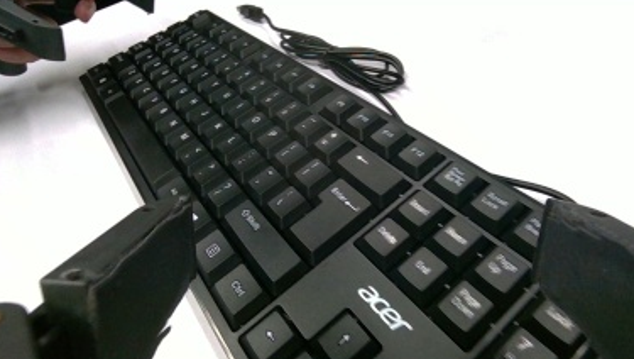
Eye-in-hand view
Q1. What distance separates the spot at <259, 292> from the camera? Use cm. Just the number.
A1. 14.4

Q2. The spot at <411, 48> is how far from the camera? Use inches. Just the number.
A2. 10.6

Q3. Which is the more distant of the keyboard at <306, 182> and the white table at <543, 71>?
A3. white table

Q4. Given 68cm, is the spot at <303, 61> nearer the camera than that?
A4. Yes

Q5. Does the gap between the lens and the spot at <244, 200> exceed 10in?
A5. No

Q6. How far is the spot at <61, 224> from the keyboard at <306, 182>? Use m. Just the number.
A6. 0.154

